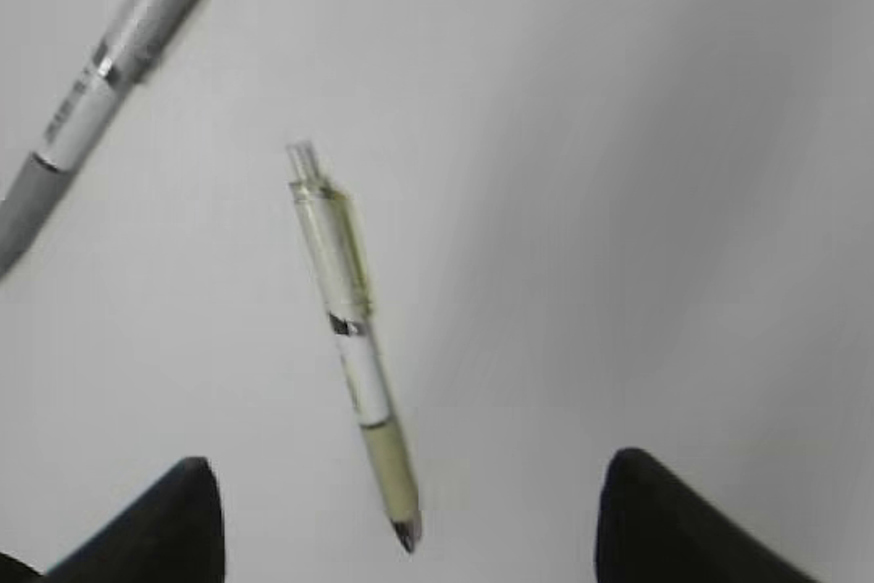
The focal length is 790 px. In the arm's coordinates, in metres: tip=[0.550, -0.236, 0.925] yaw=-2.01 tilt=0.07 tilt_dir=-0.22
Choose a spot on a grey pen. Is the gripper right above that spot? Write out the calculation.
Grey pen: pixel (71, 131)
Spot straight below the gripper: (412, 273)
Error right in the picture: about -0.100 m
Error up in the picture: about 0.044 m
Picture right, in the arm's axes = (cos(yaw), sin(yaw)) = (cos(-2.01), sin(-2.01)) = (-0.425, -0.905)
Picture up, in the arm's axes = (-sin(yaw), cos(yaw)) = (0.905, -0.425)
Move = error right * picture right + error up * picture up = -0.100 * (-0.425, -0.905) + 0.044 * (0.905, -0.425) = (0.082, 0.072) m
Goal = tip + move = (0.550, -0.236) + (0.082, 0.072) = (0.632, -0.164) m
Length of the move = sqrt(0.082^2 + 0.072^2) = 0.109 m
Lined up (within 0.02 m)? 0.109 >= 0.02, so no
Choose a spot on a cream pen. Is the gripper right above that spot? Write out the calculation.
Cream pen: pixel (354, 341)
Spot straight below the gripper: (412, 273)
Error right in the picture: about -0.020 m
Error up in the picture: about -0.021 m
Picture right, in the arm's axes = (cos(yaw), sin(yaw)) = (cos(-2.01), sin(-2.01)) = (-0.425, -0.905)
Picture up, in the arm's axes = (-sin(yaw), cos(yaw)) = (0.905, -0.425)
Move = error right * picture right + error up * picture up = -0.020 * (-0.425, -0.905) + (-0.021) * (0.905, -0.425) = (-0.011, 0.027) m
Goal = tip + move = (0.550, -0.236) + (-0.011, 0.027) = (0.539, -0.209) m
Length of the move = sqrt((-0.011)^2 + 0.027^2) = 0.029 m
Lined up (within 0.02 m)? 0.029 >= 0.02, so no
